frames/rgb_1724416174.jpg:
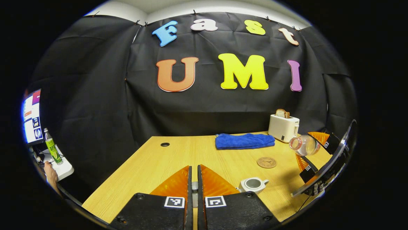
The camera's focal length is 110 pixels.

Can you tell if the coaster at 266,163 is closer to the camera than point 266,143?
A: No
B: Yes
B
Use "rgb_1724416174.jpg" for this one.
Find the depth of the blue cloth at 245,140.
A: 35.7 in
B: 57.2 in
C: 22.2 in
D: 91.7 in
C
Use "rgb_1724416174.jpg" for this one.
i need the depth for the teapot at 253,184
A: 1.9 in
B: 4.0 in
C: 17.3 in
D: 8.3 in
D
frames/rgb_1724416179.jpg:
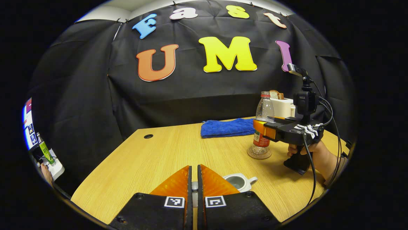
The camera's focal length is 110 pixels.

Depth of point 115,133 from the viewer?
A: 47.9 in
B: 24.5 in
B
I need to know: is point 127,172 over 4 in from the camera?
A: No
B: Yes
B
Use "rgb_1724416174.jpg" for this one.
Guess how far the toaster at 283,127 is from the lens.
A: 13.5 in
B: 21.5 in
B
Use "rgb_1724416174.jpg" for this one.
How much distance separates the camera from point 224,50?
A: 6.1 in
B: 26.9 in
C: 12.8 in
B
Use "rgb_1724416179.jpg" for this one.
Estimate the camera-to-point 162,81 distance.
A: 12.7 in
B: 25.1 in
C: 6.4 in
B
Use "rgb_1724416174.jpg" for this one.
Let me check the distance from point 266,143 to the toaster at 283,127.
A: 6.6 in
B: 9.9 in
A
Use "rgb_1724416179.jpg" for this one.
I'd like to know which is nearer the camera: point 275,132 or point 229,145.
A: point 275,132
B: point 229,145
A
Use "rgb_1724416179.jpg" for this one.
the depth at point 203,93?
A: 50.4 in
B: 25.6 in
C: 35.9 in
B
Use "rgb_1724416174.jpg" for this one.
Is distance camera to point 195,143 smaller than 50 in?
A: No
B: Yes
B
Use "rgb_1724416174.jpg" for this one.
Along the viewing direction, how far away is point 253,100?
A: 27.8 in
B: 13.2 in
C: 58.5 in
A
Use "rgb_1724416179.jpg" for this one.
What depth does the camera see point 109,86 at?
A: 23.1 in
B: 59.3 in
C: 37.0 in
A
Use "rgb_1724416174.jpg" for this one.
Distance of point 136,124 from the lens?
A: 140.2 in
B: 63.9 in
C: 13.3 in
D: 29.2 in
D
